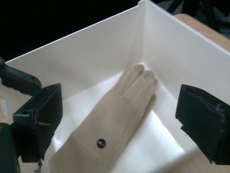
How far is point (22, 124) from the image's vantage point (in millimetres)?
61

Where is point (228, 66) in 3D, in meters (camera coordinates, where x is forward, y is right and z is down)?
(0.180, 0.125, -0.022)

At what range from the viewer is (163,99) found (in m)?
0.303

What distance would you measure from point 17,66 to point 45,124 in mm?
204

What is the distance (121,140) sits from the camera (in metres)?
0.254

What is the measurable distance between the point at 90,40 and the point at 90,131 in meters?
0.154

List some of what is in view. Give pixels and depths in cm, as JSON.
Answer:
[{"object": "beige glove", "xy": [109, 118], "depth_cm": 26.7}, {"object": "white bin", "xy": [182, 54], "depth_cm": 23.7}]

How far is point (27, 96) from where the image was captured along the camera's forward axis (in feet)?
0.913

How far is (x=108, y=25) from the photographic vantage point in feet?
0.846

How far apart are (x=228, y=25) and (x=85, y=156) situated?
1509mm

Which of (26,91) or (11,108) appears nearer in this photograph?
(26,91)

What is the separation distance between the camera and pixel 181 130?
26.9 cm

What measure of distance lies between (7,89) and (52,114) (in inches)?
8.67

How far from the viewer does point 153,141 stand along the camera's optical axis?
0.865 ft

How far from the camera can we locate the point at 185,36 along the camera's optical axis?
0.217 meters

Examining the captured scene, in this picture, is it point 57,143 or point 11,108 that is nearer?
point 11,108

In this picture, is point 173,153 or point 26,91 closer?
point 26,91

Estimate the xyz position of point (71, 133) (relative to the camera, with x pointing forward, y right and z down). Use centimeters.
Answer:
(26.2, -7.5, 8.1)
